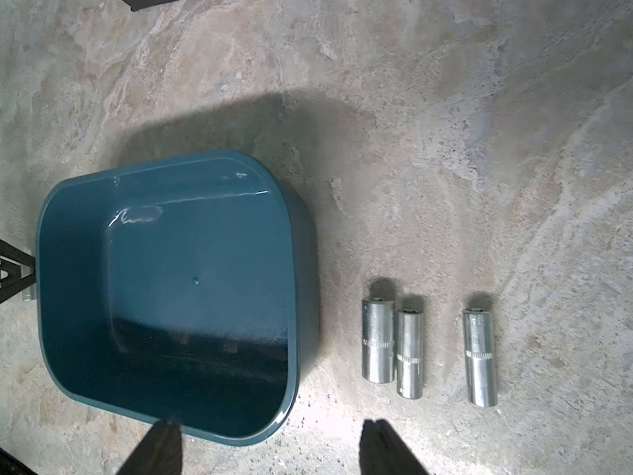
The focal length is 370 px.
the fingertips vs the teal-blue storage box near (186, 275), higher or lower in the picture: Lower.
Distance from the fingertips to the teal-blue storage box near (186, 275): 22.0 centimeters.
